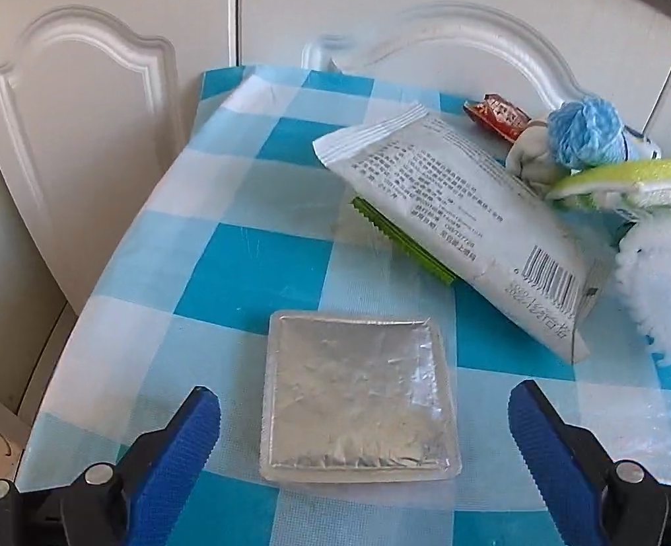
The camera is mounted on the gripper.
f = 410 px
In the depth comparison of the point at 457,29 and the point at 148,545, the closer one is the point at 148,545.
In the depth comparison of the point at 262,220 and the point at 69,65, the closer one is the point at 262,220.
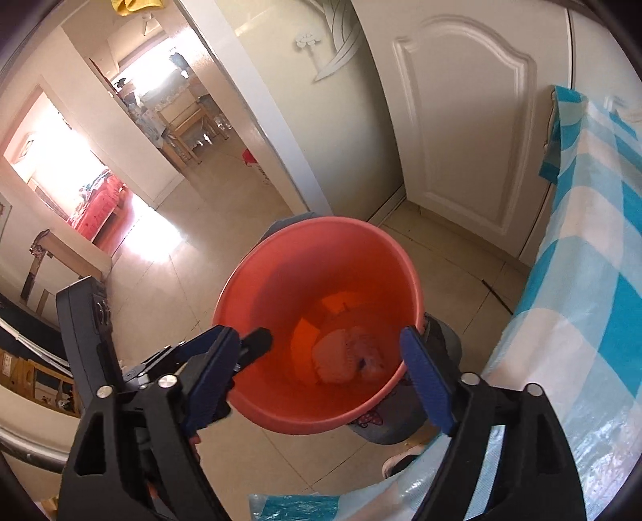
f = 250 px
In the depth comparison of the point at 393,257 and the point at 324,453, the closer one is the point at 393,257.
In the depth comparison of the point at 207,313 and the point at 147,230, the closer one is the point at 207,313.
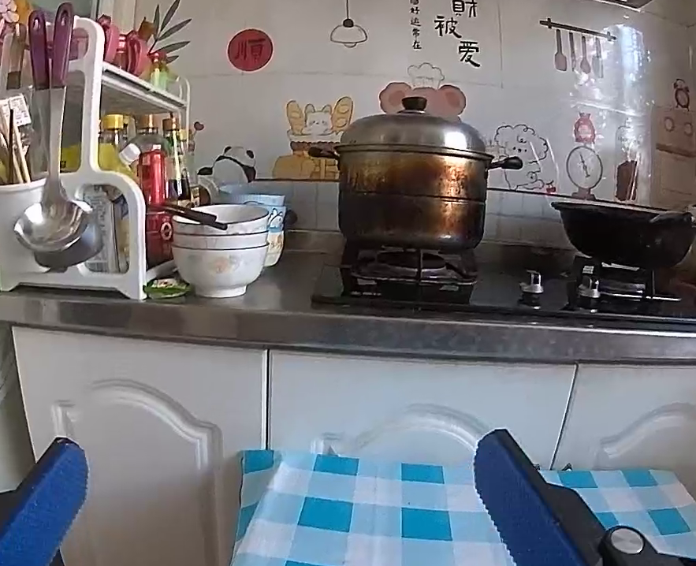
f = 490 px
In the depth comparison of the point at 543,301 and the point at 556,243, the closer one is the point at 543,301.
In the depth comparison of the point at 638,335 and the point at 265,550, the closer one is the point at 265,550.
